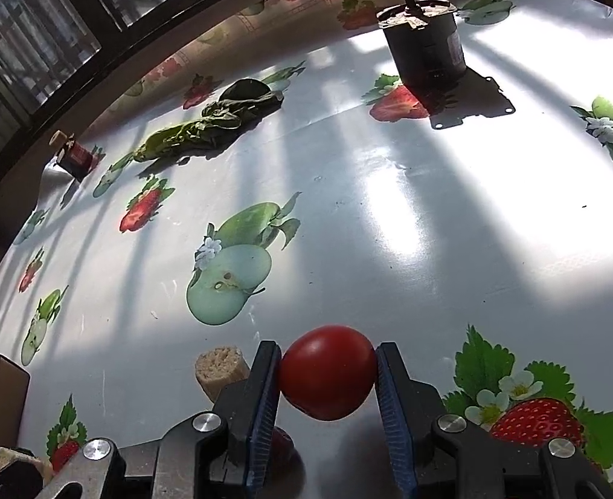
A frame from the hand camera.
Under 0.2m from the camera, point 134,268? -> No
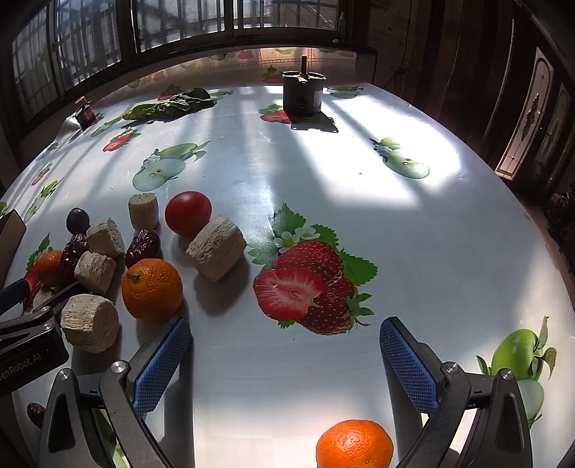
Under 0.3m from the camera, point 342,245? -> Yes
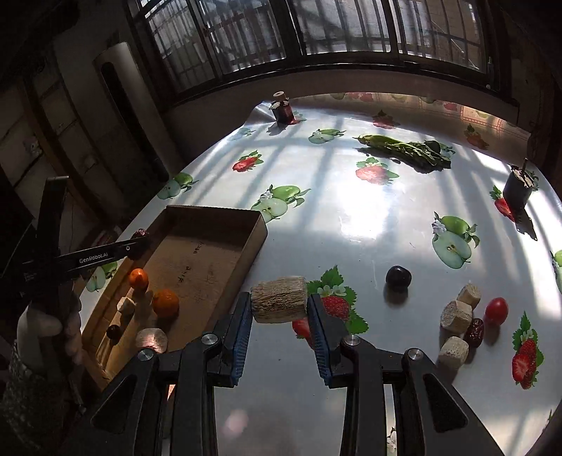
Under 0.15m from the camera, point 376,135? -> No
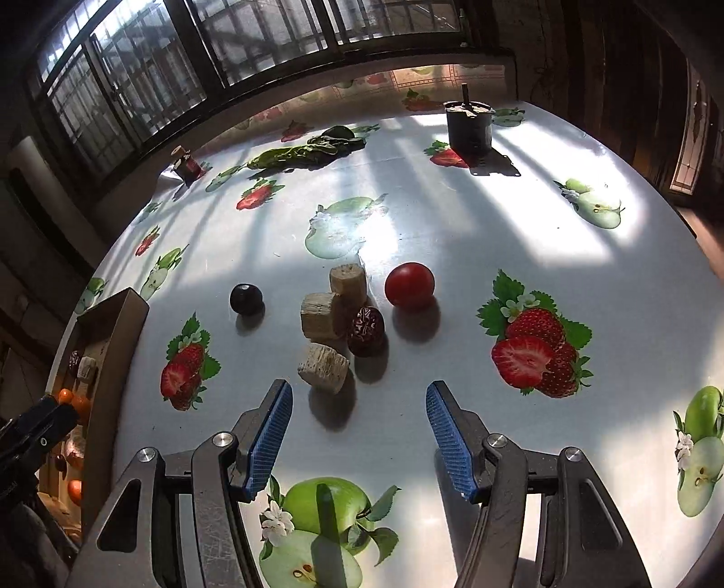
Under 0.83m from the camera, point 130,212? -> No
